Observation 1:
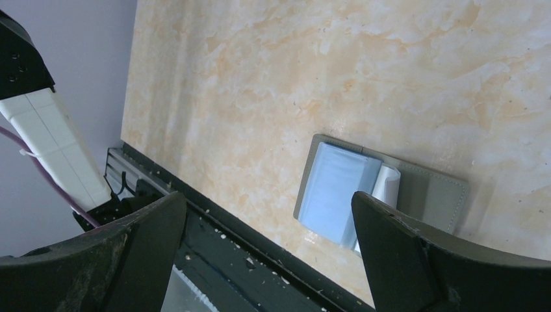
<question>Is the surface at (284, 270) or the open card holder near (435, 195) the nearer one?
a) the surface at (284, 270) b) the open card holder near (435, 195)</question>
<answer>b</answer>
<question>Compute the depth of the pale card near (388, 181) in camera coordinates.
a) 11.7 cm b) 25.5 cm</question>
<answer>b</answer>
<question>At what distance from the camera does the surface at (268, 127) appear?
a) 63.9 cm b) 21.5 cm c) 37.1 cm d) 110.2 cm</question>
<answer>c</answer>
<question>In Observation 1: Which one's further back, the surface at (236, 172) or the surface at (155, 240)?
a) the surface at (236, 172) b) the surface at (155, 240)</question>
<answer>a</answer>
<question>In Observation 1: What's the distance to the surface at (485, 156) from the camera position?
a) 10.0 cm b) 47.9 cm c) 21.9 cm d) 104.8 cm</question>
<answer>c</answer>
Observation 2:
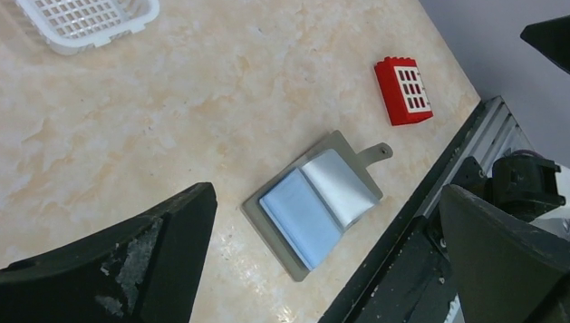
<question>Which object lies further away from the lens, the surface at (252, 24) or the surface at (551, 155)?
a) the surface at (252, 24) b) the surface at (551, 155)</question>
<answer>b</answer>
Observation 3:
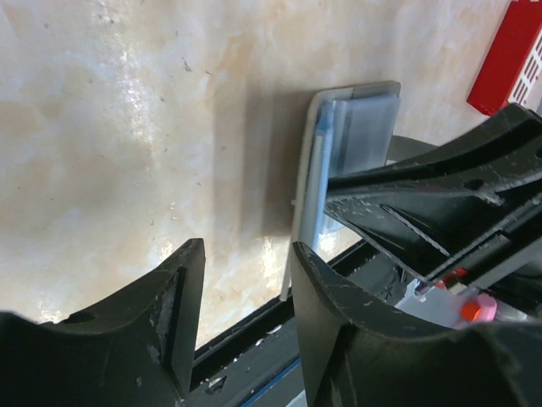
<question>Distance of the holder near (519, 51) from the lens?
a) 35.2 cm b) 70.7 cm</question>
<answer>a</answer>
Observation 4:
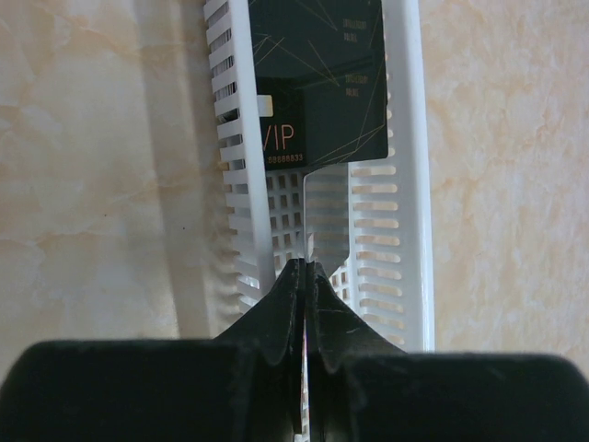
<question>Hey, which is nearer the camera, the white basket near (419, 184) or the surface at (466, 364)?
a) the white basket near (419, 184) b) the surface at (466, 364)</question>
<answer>b</answer>
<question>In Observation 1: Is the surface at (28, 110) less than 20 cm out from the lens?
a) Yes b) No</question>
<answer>b</answer>
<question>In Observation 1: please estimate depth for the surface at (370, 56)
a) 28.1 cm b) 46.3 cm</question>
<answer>a</answer>
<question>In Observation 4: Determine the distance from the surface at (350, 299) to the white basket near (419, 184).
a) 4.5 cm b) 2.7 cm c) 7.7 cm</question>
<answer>c</answer>
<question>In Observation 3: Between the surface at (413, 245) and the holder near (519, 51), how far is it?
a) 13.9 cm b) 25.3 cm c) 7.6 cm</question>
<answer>b</answer>
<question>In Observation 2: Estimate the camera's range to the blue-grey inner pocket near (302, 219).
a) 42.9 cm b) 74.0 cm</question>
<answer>a</answer>
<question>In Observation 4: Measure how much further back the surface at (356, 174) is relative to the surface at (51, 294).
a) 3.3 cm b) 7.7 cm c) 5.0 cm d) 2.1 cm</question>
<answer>b</answer>
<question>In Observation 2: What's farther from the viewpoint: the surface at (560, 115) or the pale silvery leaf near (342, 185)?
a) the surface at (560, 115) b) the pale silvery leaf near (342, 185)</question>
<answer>a</answer>
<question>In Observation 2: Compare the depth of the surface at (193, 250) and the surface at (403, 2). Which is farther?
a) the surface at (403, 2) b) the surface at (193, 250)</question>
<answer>a</answer>
